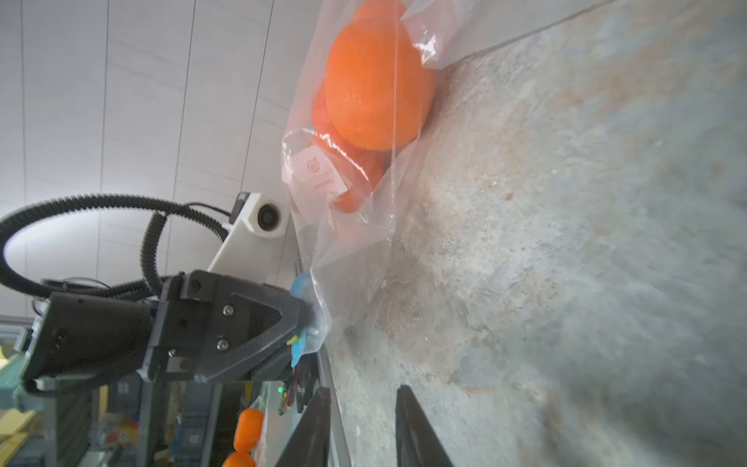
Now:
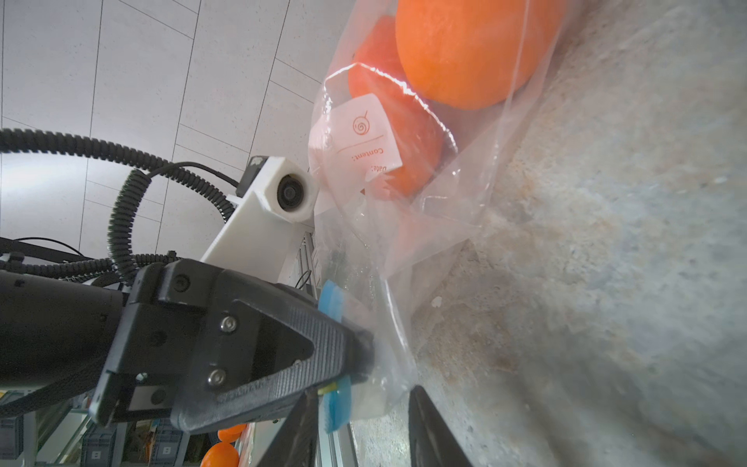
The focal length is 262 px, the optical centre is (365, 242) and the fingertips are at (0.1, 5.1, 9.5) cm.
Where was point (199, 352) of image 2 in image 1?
[210, 330]
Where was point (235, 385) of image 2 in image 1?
[235, 347]
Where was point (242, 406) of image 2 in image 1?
[240, 359]
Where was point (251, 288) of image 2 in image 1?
[242, 284]
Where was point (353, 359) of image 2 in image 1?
[304, 317]
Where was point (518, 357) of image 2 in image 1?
[422, 309]
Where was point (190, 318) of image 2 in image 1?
[202, 308]
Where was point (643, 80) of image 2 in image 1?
[471, 122]
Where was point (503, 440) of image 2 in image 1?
[416, 364]
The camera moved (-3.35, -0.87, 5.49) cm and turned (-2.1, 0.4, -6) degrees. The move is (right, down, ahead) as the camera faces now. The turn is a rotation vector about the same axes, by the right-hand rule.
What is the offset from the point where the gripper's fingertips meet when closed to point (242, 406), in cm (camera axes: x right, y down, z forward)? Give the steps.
Match in image 1: (240, 359)
Lens distortion: small
Corrected for the turn = (240, 359) rotated by (2.1, -0.4, 6) degrees = (229, 335)
Disparity in y = 335 − 406 = -71 px
Pixels from centre = 335 − 242 = 93 px
Depth = (focal length × move down − pixels from centre × move ahead) ÷ disparity = (262 × (-0.87) − 93 × 5.49) ÷ (-71) = (-227.94 − 510.57) ÷ (-71) = -738.51 ÷ (-71) = 10.4 cm
Right of the camera ≈ -4.9 cm
Down from the camera ≈ 6.1 cm
Offset = (right, down, depth) − fingertips = (-4.9, 6.1, 10.4) − (0.1, 5.1, 9.5) = (-5.0, 1.0, 0.9) cm
Between the fingers? maybe
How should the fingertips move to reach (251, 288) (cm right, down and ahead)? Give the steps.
Match in image 1: (242, 284)
Lens distortion: small
Corrected for the turn = (242, 284) rotated by (2.1, -0.4, 6) degrees = (237, 261)
Disparity in y = 261 − 288 = -27 px
Pixels from centre = 261 − 242 = 19 px
Depth = (focal length × move down − pixels from centre × move ahead) ÷ disparity = (262 × (-0.87) − 19 × 5.49) ÷ (-27) = (-227.94 − 104.31) ÷ (-27) = -332.25 ÷ (-27) = 12.3 cm
Right of the camera ≈ -5.3 cm
Down from the camera ≈ 2.0 cm
Offset = (right, down, depth) − fingertips = (-5.3, 2.0, 12.3) − (0.1, 5.1, 9.5) = (-5.4, -3.1, 2.8) cm
Between the fingers? no
